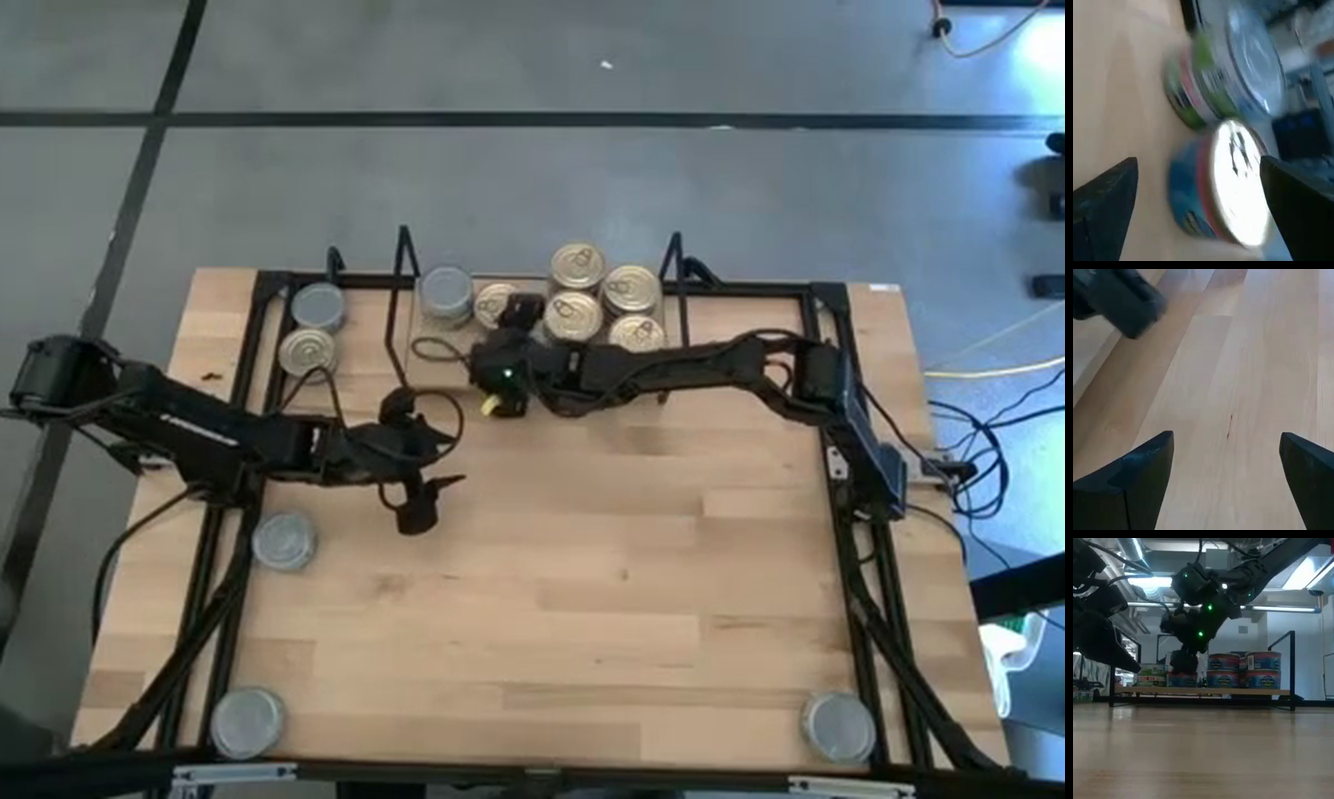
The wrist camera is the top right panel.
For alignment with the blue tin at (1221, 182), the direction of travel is right.
